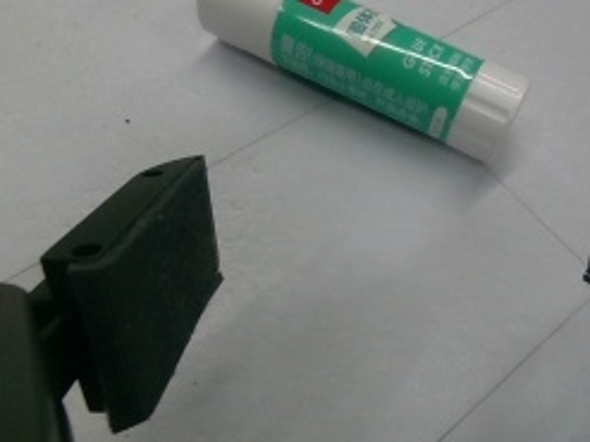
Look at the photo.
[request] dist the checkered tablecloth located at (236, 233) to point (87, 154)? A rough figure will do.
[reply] I can't spot any checkered tablecloth.
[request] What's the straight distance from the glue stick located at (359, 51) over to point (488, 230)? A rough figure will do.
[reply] Going straight from the glue stick located at (359, 51) to point (488, 230) covers 2 in.
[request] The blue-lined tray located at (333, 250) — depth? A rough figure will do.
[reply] No blue-lined tray in view, so I can't say.
